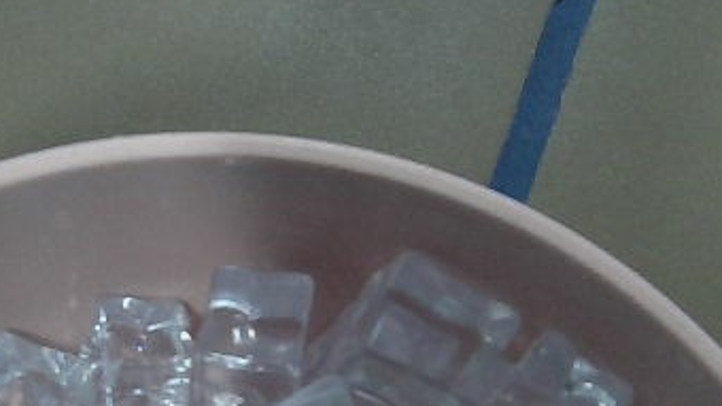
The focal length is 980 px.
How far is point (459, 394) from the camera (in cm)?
17.6
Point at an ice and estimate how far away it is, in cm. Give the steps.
Location: (253, 334)
Edge pixels: (198, 335), (301, 351)
Apparent size = sqrt((301 - 198)**2 + (351 - 335)**2) = 104 px
Physical size ~ 2.0 cm
Distance = focal length * physical size / apparent size = 980 * 2.0 / 104 = 18.8 cm
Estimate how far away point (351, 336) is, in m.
0.180
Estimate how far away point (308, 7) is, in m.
0.237
